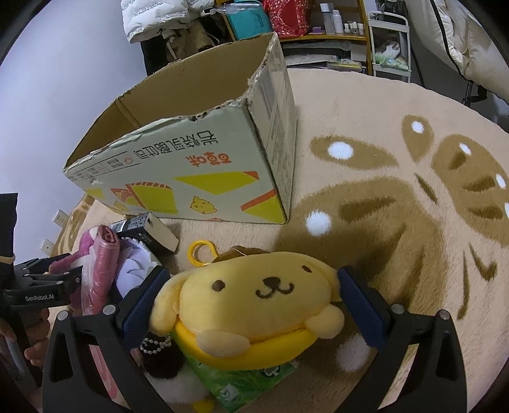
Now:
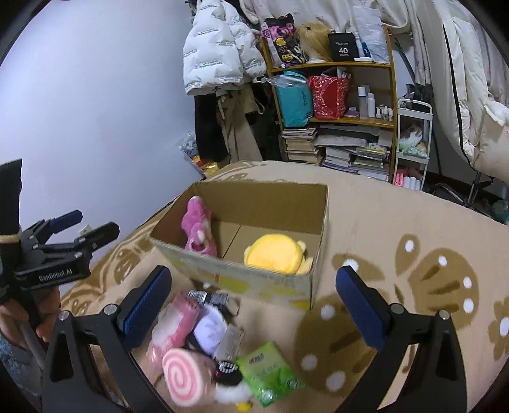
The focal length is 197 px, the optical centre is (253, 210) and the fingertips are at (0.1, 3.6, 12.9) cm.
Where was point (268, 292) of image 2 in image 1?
[201, 196]
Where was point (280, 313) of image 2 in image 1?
[240, 237]
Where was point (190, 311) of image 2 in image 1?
[105, 248]
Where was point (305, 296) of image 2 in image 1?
[262, 186]
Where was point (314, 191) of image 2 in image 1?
[257, 43]
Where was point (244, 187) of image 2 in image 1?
[169, 74]
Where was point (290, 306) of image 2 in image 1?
[250, 220]
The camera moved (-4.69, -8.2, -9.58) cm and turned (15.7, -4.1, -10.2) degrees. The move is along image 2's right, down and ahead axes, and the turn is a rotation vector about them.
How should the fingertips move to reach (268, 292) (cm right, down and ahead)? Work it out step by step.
In image 1: (201, 196)
Lens distortion: small
With the camera's turn undone = (201, 196) rotated by (-15.7, 4.1, 10.2) degrees = (214, 242)
Parallax in x = 214 - 268 = -54 px
Pixels from centre = 214 - 253 = -39 px
Depth = (focal length · move right - pixels from centre · move ahead) / parallax = (197 · (-4.69) - (-39) · (-9.58)) / (-54) = (-923.93 - 373.62) / (-54) = -1297.55 / (-54) = 24.0 cm
Right of the camera ≈ 1.9 cm
Down from the camera ≈ 10.7 cm
Offset = (right, down, depth) - fingertips = (1.9, 10.7, 24.0) - (0.1, 3.6, 12.9) = (1.8, 7.1, 11.1) cm
Between the fingers? no
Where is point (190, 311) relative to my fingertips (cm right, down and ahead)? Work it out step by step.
In image 1: (105, 248)
Lens distortion: too large to triangulate
Depth by eye ≈ 20.7 cm
Right of the camera ≈ -7.7 cm
Down from the camera ≈ 12.3 cm
Offset = (right, down, depth) - fingertips = (-7.7, 12.3, 20.7) - (0.1, 3.6, 12.9) = (-7.8, 8.7, 7.8) cm
Between the fingers? no
